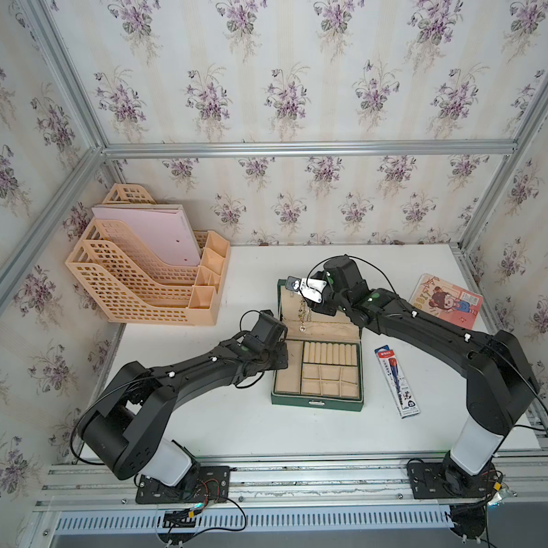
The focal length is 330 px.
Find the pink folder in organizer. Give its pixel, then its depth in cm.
(170, 239), 97.0 cm
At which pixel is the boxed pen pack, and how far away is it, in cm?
(407, 406), 85.0 cm
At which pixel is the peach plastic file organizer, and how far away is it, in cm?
(113, 267), 95.3 cm
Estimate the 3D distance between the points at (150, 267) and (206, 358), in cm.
59.7
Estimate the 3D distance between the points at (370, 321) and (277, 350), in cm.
27.5
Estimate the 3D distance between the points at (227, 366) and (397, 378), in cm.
51.0
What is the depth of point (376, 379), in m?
0.903
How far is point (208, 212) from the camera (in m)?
1.169
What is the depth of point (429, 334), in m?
0.539
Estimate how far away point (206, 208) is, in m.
1.162
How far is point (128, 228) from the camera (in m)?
0.931
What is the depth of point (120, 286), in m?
0.871
